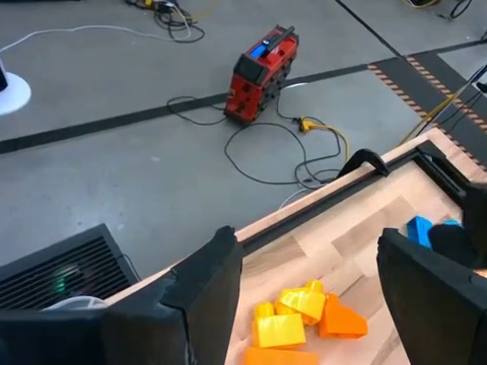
**Question:** The orange block at pixel 342,324, left or right of the fingertips, and how much? Reply in plain English.
**Answer:** Probably 7.5 cm right.

**Question:** How much reach is still needed along the approach axis to get level with the orange block at pixel 342,324? Reply in plain English.
**Answer:** 26.7 cm or so.

